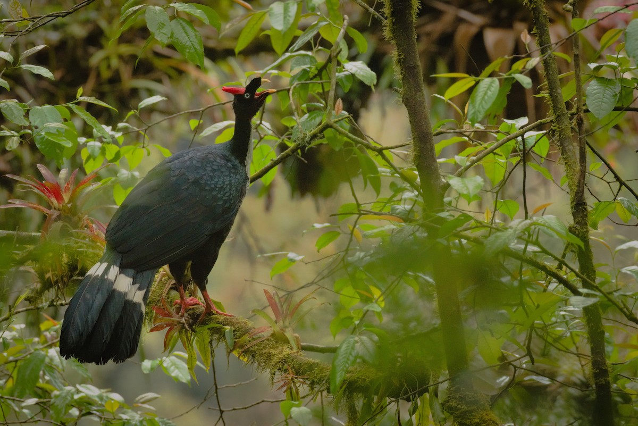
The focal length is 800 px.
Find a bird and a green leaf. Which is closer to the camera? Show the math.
Bird: at (164, 237), depth ≈ 206.5 cm
Green leaf: at (342, 362), depth ≈ 156.1 cm
Comparison: 156.1 < 206.5
Answer: green leaf
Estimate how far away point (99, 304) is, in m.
1.900
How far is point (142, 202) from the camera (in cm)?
210.1
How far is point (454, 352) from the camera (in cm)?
159.2
